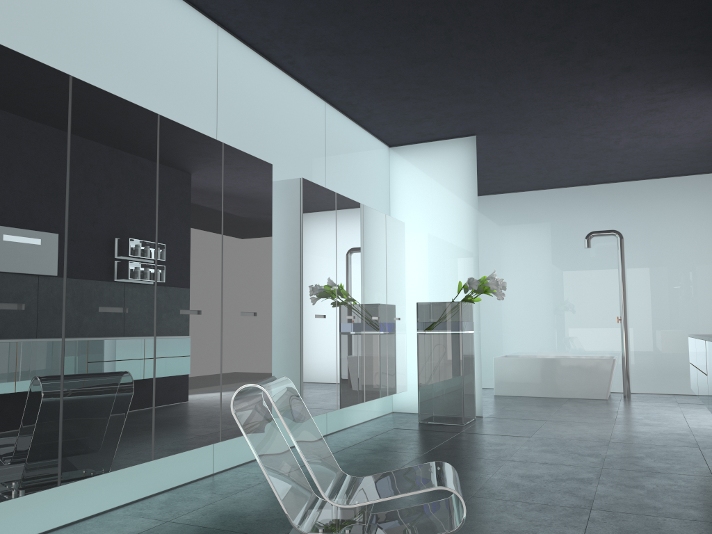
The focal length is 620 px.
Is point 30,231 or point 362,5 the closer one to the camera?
point 30,231

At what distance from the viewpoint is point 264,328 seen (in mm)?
5039

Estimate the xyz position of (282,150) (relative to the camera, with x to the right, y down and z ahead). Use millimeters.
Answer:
(-736, -1303, 6184)

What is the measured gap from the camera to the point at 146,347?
12.6ft

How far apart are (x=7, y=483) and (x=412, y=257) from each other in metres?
6.31

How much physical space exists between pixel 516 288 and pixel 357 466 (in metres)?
7.35

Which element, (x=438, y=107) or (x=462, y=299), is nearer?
(x=438, y=107)

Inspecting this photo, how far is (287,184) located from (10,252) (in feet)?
10.0

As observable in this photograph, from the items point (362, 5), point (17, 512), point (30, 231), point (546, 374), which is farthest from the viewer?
point (546, 374)

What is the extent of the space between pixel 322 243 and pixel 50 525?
11.0 feet

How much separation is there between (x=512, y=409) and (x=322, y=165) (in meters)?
4.52

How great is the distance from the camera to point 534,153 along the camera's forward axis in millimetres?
9298

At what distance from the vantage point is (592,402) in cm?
960

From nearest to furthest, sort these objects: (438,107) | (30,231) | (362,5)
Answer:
1. (30,231)
2. (362,5)
3. (438,107)

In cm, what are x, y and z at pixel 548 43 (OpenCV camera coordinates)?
(178, -219, 571)

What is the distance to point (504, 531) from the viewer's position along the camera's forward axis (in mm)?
3538

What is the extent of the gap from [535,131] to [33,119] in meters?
6.61

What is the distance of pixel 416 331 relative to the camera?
303 inches

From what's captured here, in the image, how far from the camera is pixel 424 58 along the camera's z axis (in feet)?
19.7

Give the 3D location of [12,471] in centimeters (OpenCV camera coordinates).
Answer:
(-166, 92, 298)

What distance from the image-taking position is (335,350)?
6186mm

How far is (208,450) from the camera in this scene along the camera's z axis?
4.95 metres

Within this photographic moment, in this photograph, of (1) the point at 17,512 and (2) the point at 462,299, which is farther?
(2) the point at 462,299
